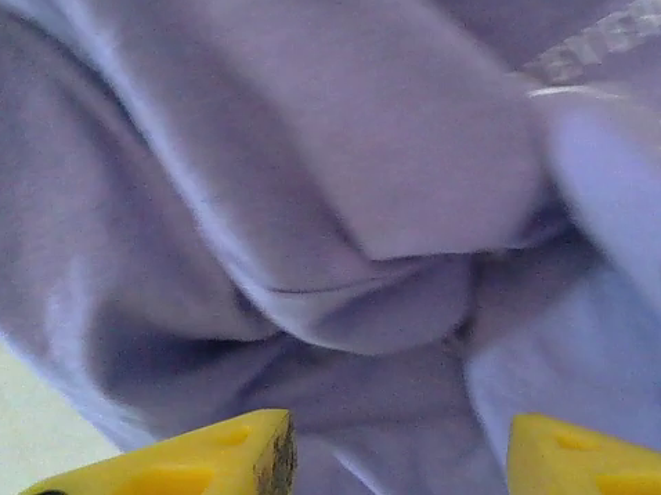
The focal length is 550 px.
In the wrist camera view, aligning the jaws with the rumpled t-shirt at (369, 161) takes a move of 0.7 centimetres left and 3.6 centimetres up.
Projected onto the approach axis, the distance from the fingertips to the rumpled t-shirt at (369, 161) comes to 4.0 centimetres.
